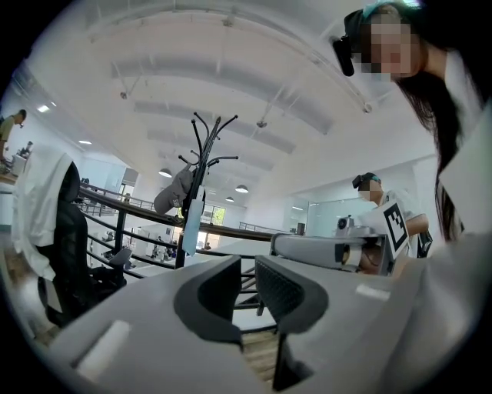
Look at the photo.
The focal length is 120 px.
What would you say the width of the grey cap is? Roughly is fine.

Around 10 cm, I'd say.

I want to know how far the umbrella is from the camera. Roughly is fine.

Around 52 cm.

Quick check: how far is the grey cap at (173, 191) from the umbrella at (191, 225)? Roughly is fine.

~18 cm

